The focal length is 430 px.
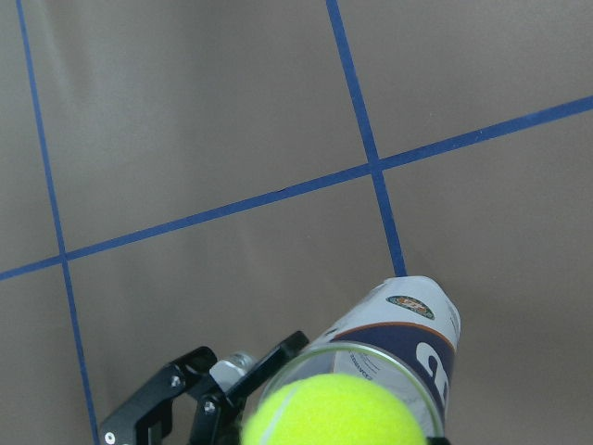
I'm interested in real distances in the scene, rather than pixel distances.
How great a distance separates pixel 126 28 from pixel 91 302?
12.61 inches

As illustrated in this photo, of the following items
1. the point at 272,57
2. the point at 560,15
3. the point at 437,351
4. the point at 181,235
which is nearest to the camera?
the point at 437,351

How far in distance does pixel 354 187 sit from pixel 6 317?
501mm

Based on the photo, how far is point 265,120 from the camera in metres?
0.416

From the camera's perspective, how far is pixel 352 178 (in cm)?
38.4

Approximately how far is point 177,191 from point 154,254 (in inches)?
2.99

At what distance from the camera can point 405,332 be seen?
0.191 metres

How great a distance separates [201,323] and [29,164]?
1.042ft

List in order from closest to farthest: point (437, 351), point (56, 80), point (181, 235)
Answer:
point (437, 351) → point (181, 235) → point (56, 80)

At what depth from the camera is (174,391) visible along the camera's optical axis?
205mm

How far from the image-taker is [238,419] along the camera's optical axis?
202mm

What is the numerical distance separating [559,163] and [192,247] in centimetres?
34.2

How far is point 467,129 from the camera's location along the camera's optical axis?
1.135 feet

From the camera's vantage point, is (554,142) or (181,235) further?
(181,235)

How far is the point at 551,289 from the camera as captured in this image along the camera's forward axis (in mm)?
325

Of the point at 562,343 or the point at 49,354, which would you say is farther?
the point at 49,354

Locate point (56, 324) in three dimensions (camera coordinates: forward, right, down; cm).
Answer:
(53.3, -30.1, 13.0)

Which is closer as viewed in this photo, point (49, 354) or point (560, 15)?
point (560, 15)

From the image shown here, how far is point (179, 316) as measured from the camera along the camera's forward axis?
0.460 meters

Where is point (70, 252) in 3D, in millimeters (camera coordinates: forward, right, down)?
(520, -275, 39)

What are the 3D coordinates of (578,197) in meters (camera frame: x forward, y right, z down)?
(0.317, 0.209, -0.018)

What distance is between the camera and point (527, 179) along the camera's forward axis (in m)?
0.330

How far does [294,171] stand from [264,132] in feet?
0.167
